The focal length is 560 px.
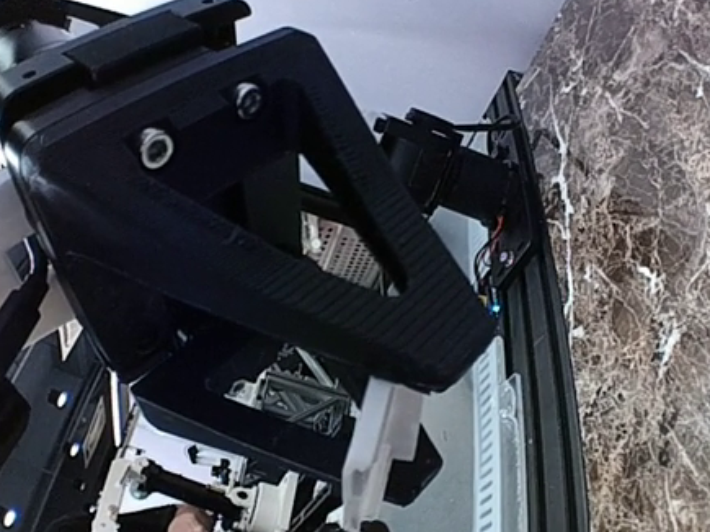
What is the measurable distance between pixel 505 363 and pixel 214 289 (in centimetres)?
38.6

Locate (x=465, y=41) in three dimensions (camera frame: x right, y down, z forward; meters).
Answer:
(0.131, -0.263, 0.613)

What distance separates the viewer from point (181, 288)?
0.286 ft

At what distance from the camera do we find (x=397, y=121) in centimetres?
46.1

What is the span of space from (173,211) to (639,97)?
367 mm

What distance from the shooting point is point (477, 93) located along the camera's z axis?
0.659m

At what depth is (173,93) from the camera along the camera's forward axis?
9.5cm

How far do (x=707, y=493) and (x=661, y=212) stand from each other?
0.542 feet

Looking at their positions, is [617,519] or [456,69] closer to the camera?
[617,519]

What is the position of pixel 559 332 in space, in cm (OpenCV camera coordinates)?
(14.2, 4.6, 37.2)

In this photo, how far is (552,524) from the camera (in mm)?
297

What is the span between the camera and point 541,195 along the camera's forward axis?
1.532ft

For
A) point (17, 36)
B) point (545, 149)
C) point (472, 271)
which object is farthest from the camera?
point (472, 271)

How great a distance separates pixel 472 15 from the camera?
0.589 metres

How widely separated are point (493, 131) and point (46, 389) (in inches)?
208.68

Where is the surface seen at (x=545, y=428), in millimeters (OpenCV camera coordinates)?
(126, 107, 346)

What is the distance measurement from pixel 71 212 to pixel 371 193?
0.052 meters

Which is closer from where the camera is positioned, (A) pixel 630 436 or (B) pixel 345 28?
(A) pixel 630 436

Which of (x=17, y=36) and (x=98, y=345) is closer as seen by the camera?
(x=98, y=345)

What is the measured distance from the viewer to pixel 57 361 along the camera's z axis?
4.891m

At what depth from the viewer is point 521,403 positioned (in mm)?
387

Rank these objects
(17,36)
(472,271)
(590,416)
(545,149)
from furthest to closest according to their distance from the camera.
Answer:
(472,271) → (545,149) → (590,416) → (17,36)

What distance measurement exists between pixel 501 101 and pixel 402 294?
2.007 feet
